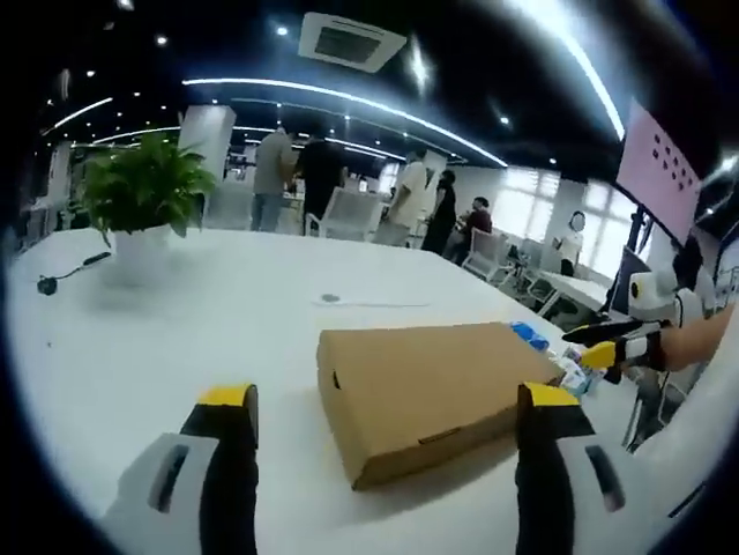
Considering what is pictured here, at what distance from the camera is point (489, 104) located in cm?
283.2

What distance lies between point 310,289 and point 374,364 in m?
0.369

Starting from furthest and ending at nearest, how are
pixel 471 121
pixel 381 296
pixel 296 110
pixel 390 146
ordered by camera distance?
pixel 390 146, pixel 296 110, pixel 471 121, pixel 381 296

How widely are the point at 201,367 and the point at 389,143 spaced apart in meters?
6.360

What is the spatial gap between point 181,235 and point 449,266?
103.7cm

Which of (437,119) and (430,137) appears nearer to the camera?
(437,119)

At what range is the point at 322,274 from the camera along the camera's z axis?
65.8 cm

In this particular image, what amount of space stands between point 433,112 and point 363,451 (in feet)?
15.568

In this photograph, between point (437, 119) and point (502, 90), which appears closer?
point (502, 90)

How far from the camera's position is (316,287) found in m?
0.570

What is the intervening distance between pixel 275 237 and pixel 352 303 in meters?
0.576

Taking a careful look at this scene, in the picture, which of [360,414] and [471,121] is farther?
[471,121]

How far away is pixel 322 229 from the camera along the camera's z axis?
2.004m

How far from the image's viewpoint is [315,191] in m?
2.375

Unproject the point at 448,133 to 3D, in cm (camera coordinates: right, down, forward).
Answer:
(129.4, -294.8, 409.9)

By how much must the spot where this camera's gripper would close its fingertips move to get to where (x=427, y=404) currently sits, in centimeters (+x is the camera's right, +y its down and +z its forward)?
(4.1, 5.4, 6.5)

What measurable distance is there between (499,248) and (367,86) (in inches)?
125.07

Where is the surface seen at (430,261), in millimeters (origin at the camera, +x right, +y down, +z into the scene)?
(211, -90, 1092)

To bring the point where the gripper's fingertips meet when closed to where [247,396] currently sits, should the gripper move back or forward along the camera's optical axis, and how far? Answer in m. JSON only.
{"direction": "back", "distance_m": 0.041}

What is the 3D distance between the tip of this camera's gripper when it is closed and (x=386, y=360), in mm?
114

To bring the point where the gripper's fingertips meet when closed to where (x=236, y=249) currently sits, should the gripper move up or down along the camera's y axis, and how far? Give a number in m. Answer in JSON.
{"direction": "up", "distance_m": 0.157}

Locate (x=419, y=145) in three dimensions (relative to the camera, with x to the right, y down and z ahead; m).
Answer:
(0.925, -3.497, 5.519)

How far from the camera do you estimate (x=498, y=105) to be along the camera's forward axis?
2.767m

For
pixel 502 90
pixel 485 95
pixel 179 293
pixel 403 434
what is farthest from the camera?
pixel 485 95

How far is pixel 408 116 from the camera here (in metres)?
3.686

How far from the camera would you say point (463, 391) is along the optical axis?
210 millimetres

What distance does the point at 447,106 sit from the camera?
327.1 centimetres
